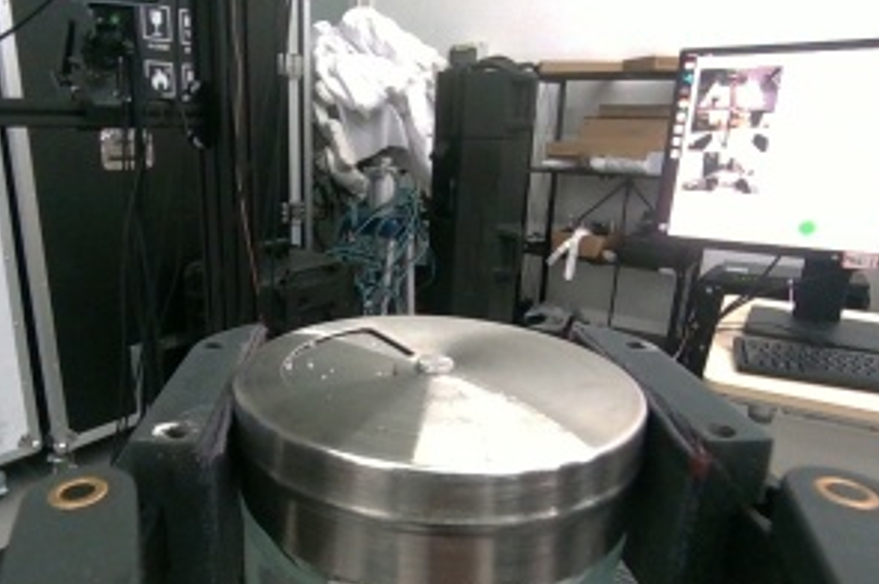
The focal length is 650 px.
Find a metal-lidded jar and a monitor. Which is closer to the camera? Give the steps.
Metal-lidded jar: at (439, 433), depth ≈ 7.1 cm
Monitor: at (829, 153), depth ≈ 108.3 cm
Comparison: 7.1 < 108.3
Closer to the camera: metal-lidded jar
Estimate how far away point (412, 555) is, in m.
0.07
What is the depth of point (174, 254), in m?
1.96
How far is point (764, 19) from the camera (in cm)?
232.8
